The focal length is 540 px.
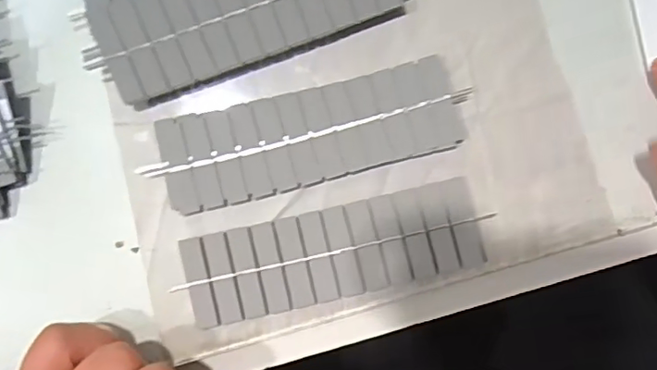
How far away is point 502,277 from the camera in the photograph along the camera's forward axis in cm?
24.2

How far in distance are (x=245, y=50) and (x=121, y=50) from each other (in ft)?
0.167

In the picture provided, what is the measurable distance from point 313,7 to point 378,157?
0.229ft

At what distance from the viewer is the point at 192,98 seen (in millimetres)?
239

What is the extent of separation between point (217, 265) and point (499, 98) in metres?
0.145

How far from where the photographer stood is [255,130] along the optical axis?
0.236 m

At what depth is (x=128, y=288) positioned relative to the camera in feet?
0.780

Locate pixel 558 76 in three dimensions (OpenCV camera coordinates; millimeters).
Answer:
(103, -49, 243)

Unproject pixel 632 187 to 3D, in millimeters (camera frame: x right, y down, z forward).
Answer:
(135, 1, 242)

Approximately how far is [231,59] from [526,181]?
0.460 ft

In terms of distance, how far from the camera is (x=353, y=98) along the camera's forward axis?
237 millimetres

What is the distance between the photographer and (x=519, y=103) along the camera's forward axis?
0.797 ft

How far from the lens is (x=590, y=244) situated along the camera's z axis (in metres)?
0.240

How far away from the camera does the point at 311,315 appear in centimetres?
23.9

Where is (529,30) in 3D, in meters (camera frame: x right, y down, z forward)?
(0.090, -0.069, 0.243)

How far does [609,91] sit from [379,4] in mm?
109

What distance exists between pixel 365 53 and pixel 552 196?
0.105 m

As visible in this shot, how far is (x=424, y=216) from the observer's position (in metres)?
0.237
